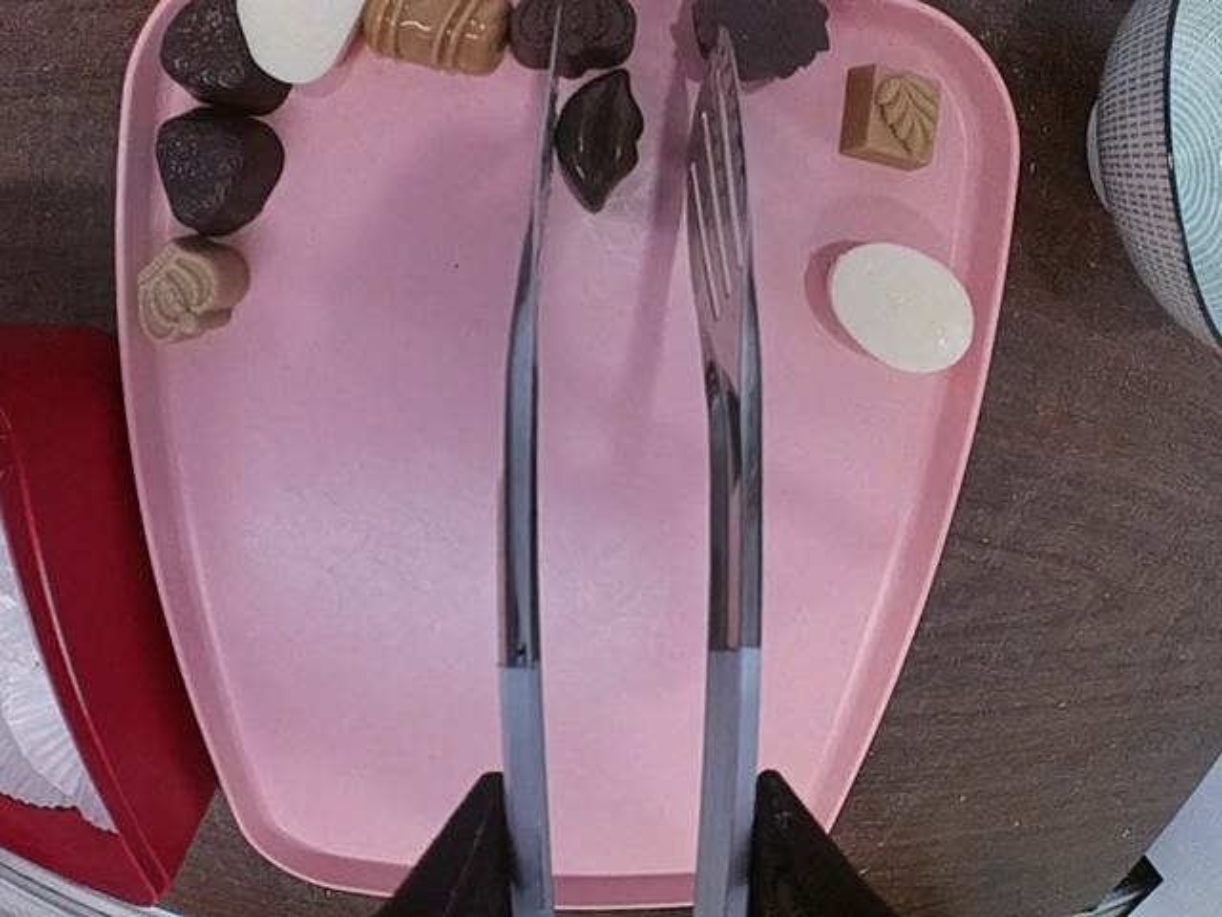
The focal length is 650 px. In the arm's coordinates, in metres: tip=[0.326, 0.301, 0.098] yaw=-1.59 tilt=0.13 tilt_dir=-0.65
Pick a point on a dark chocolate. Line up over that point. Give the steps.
Dark chocolate: at (598, 138)
Spot straight below the gripper: (604, 564)
Gap right in the image ≈ 0.001 m
Gap up in the image ≈ 0.103 m
Image right, in the arm's axes = (cos(yaw), sin(yaw)) = (cos(-1.59), sin(-1.59)) = (-0.019, -1.000)
Image up, in the arm's axes = (-sin(yaw), cos(yaw)) = (1.000, -0.019)
Move = gap right × image right + gap up × image up = 0.001 × (-0.019, -1.000) + 0.103 × (1.000, -0.019) = (0.103, -0.003) m
New position = tip + move = (0.326, 0.301) + (0.103, -0.003) = (0.429, 0.298) m
Distance to move = √(0.103² + (-0.003)²) = 0.103 m
Lined up before the move (within 0.02 m)? 0.103 ≥ 0.02, so no
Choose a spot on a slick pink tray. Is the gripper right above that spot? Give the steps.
Slick pink tray: at (344, 574)
Spot straight below the gripper: (604, 564)
Gap right in the image ≈ -0.072 m
Gap up in the image ≈ 0.000 m
Image right, in the arm's axes = (cos(yaw), sin(yaw)) = (cos(-1.59), sin(-1.59)) = (-0.019, -1.000)
Image up, in the arm's axes = (-sin(yaw), cos(yaw)) = (1.000, -0.019)
Move = gap right × image right + gap up × image up = -0.072 × (-0.019, -1.000) + 0.000 × (1.000, -0.019) = (0.001, 0.072) m
New position = tip + move = (0.326, 0.301) + (0.001, 0.072) = (0.327, 0.373) m
Distance to move = √(0.001² + 0.072²) = 0.072 m
Lined up (within 0.02 m)? 0.072 ≥ 0.02, so no
